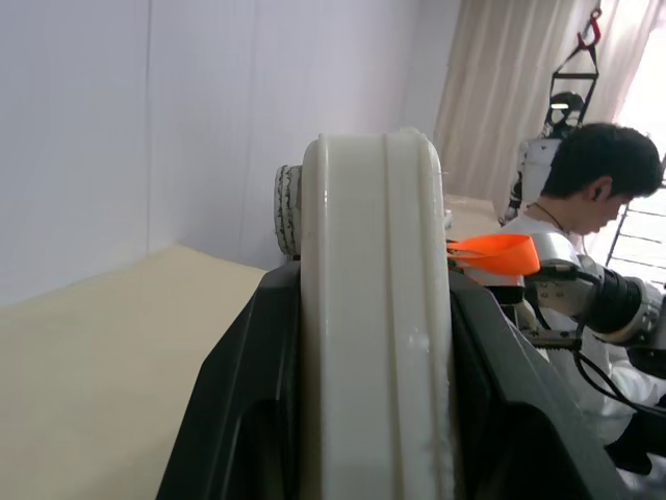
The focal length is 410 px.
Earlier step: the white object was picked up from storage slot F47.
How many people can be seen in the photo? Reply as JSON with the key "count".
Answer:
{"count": 1}
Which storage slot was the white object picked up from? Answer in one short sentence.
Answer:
The white object was picked up from storage slot F47.
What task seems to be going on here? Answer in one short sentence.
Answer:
The gripper seems to be holding a smooth white object over a pale tabletop, perhaps to move it or set it down.
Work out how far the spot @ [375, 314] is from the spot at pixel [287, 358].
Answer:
17 mm.
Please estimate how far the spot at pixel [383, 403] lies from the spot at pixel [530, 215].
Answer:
1359 mm.
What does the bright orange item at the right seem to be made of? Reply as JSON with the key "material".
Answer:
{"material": "plastic"}
